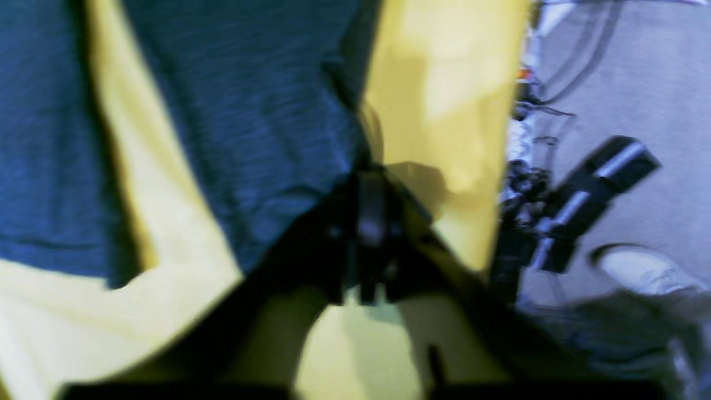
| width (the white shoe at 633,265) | 5 in |
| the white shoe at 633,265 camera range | 30 in |
